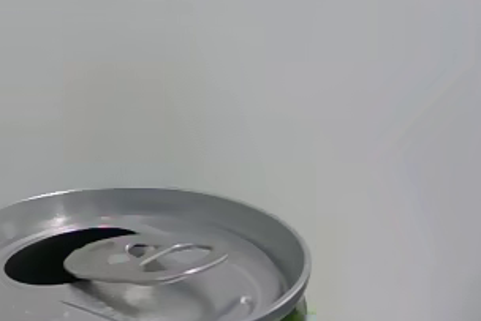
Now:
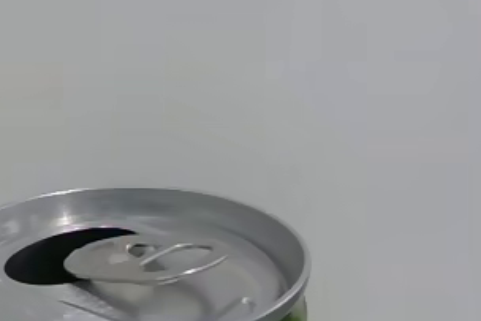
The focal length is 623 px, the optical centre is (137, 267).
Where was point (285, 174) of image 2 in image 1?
[215, 104]
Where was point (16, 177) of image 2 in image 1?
[31, 84]
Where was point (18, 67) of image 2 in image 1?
[36, 10]
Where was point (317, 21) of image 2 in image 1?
out of view
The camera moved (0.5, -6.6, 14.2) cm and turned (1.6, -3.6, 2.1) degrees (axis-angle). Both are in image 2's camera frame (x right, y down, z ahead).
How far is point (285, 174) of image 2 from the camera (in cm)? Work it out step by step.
Match in image 1: (215, 104)
Lens distortion: small
Corrected for the turn = (215, 104) rotated by (-1.6, 3.6, -2.1) degrees = (249, 118)
Shift in y = 118 − 174 = -56 px
Pixels from centre = 118 − 267 = -149 px
Depth = (focal length × move down − pixels from centre × move ahead) ÷ shift = (623 × (-6.6) − (-149) × 14.2) ÷ (-56) = (-4111.8 − (-2115.8)) ÷ (-56) = -1996 ÷ (-56) = 35.6 cm
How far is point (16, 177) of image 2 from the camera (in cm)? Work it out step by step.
Match in image 1: (31, 84)
Lens distortion: small
Corrected for the turn = (31, 84) rotated by (-1.6, 3.6, -2.1) degrees = (65, 108)
Shift in y = 108 − 177 = -69 px
Pixels from centre = 108 − 267 = -159 px
Depth = (focal length × move down − pixels from centre × move ahead) ÷ shift = (623 × (-6.6) − (-159) × 14.2) ÷ (-69) = (-4111.8 − (-2257.8)) ÷ (-69) = -1854 ÷ (-69) = 26.9 cm
